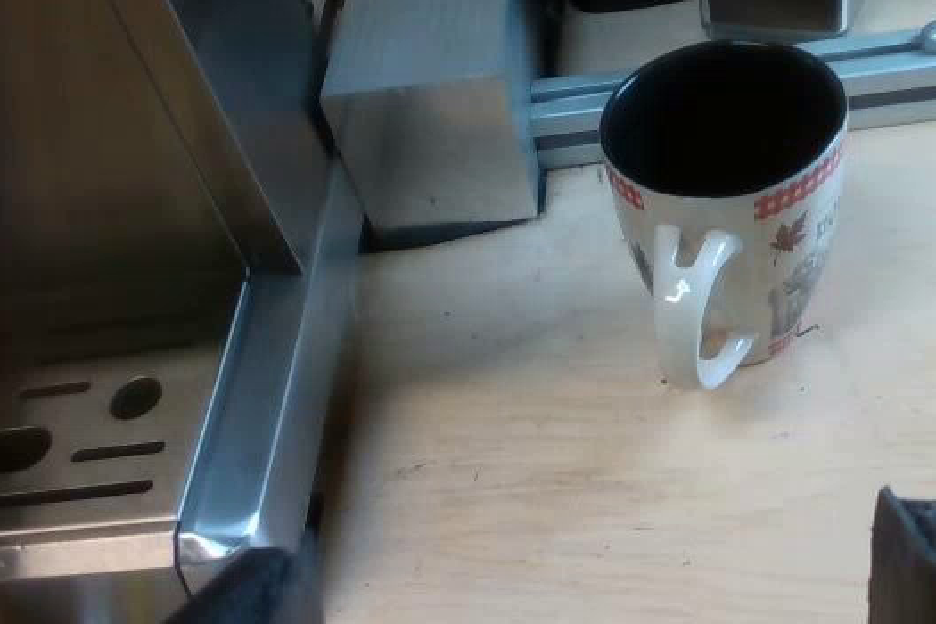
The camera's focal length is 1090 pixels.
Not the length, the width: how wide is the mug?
7.4cm.
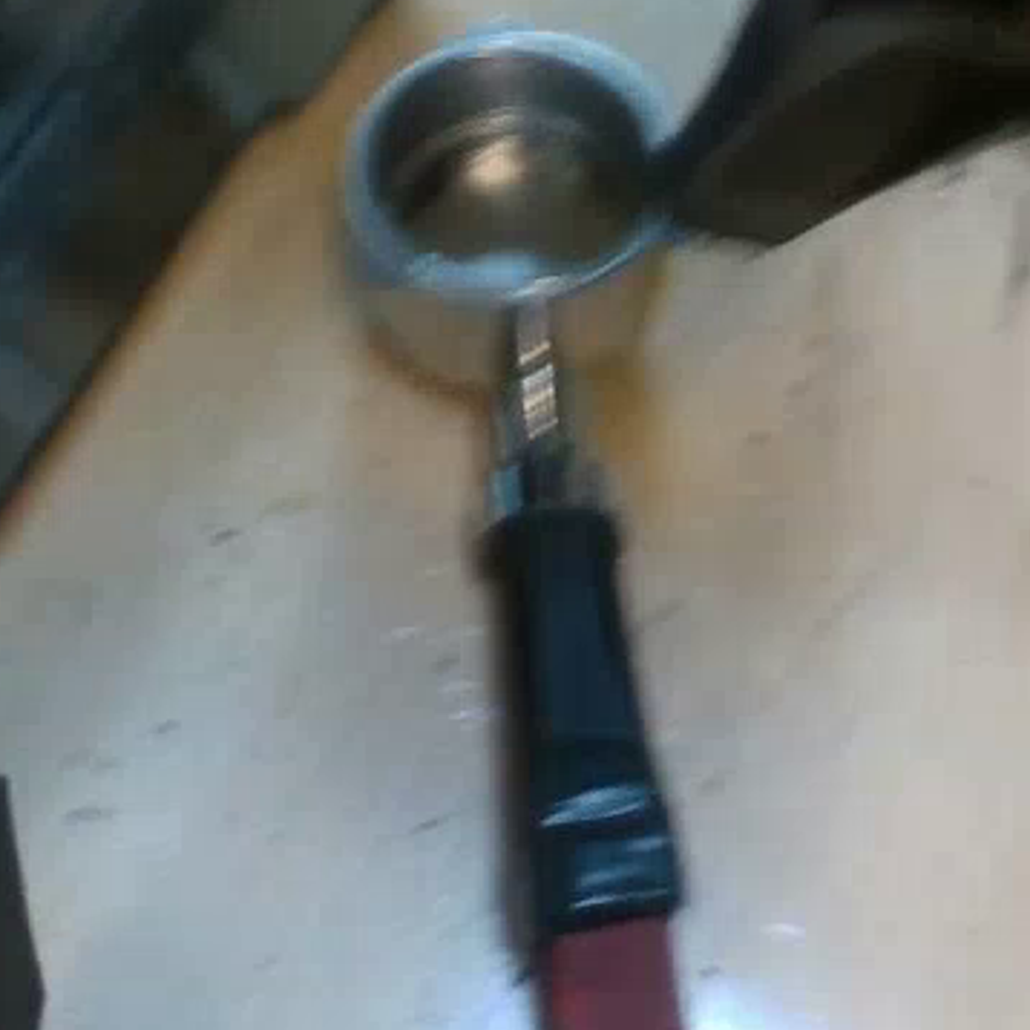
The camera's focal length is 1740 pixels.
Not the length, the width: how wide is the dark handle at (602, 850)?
2.0cm.
